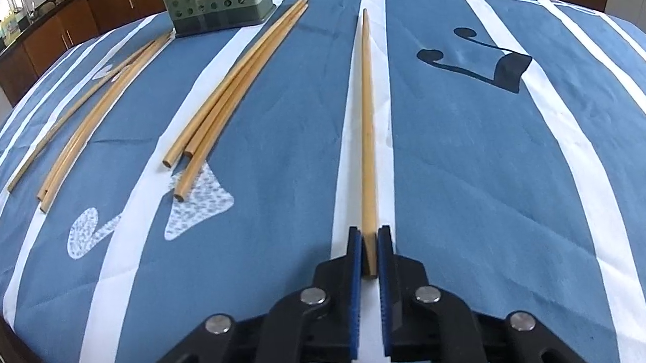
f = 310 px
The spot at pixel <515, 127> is 0.0 centimeters above the table.
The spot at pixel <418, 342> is 4.7 centimeters above the table.
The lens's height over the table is 12.0 centimeters.
